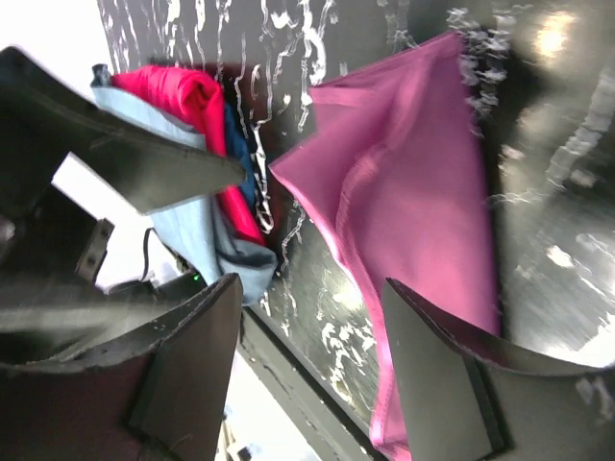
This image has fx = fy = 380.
Prompt: Left or right: where is the red cloth at <186, 93> relative to the jaws? Answer in JSON.
Response: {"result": "left"}

Prompt: What's the approach-axis offset to the red cloth at <186, 93> from the fingertips? Use centimetres. Roughly is fine. Answer in JSON.
Response: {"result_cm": 20}

